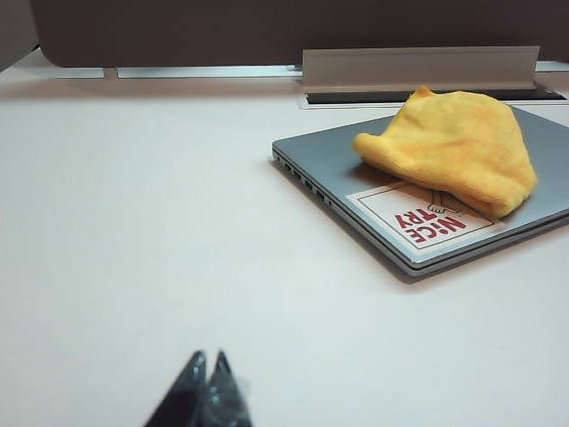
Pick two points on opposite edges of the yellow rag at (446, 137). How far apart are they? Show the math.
Real size ≈ 14.2 cm
Edge pixels: (395, 116), (535, 175)
Apparent size = √((535 − 395)² + (175 − 116)²) = 152 px
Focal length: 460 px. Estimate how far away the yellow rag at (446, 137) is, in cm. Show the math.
Distance = focal length × real size ÷ apparent size = 460 × 14.2 ÷ 152 = 43.0 cm
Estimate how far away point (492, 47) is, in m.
0.71
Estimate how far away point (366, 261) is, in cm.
35.4
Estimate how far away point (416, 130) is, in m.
0.45
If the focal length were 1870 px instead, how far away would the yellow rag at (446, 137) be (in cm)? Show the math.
Distance = focal length × real size ÷ apparent size = 1870 × 14.2 ÷ 152 = 174.7 cm
